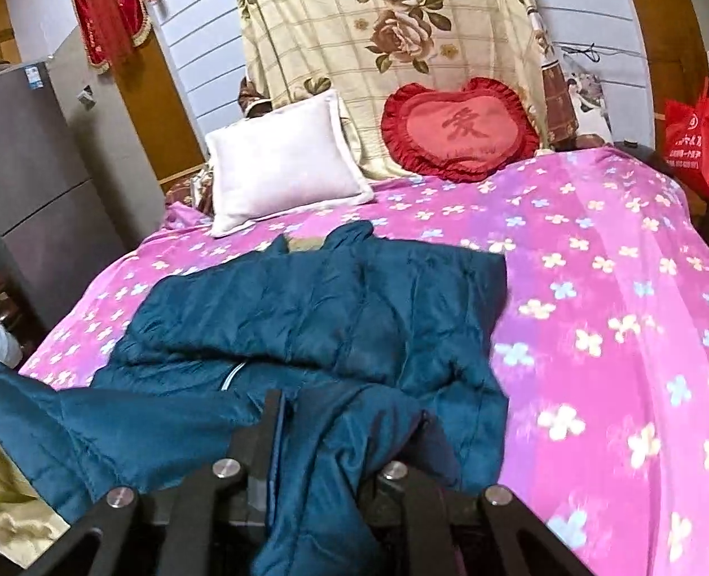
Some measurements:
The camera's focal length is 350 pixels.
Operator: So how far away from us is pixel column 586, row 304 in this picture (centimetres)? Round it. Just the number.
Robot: 35
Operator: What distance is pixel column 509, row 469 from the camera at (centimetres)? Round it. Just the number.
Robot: 23
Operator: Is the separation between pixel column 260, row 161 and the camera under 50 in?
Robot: Yes
